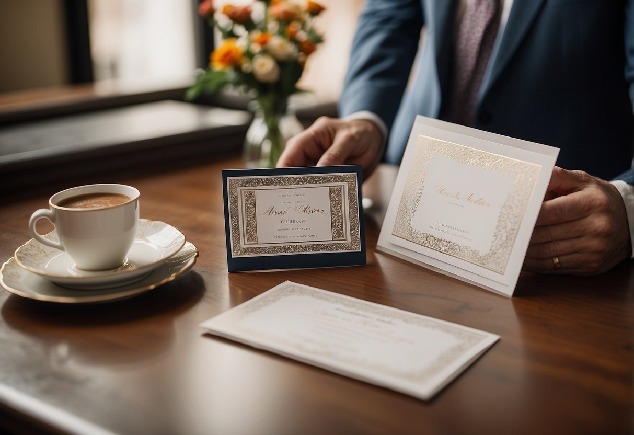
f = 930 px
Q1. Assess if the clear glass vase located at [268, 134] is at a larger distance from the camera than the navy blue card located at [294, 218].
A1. Yes

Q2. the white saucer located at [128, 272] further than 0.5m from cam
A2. Yes

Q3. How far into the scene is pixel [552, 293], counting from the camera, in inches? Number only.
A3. 29.4

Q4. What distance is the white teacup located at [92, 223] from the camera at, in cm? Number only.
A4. 71.9

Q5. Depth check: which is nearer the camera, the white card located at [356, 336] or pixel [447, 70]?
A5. white card located at [356, 336]

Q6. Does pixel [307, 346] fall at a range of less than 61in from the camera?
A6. Yes

